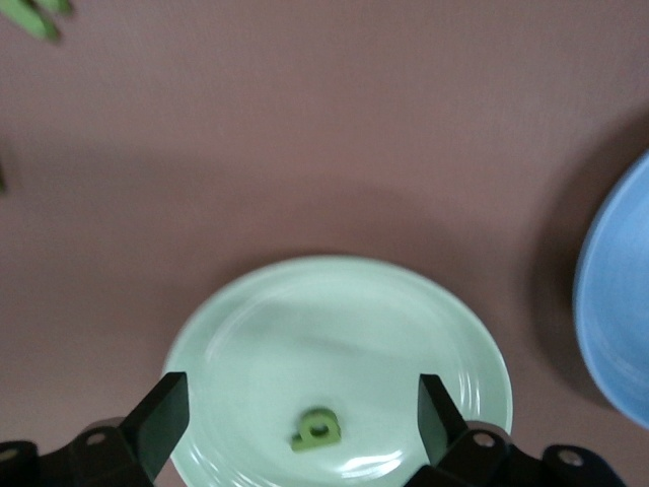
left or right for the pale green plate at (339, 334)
With respect to the fingers, the pale green plate at (339, 334) is located on the right.
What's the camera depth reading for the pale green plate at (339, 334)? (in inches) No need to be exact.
The pale green plate at (339, 334) is at a depth of 9 in.
